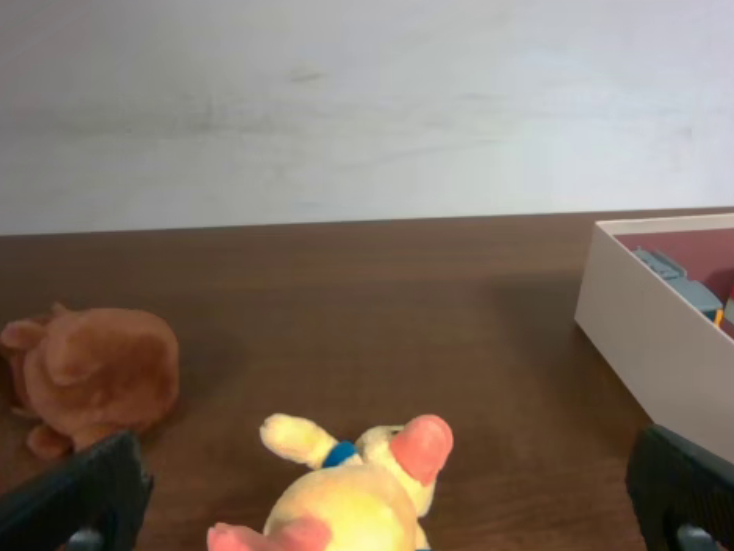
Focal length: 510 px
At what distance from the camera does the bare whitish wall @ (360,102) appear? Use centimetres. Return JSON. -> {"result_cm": 54.4}
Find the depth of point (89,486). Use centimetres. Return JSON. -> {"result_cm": 8.0}
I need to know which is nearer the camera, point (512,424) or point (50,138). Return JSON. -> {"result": "point (512,424)"}
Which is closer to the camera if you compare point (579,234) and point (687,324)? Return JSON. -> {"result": "point (687,324)"}
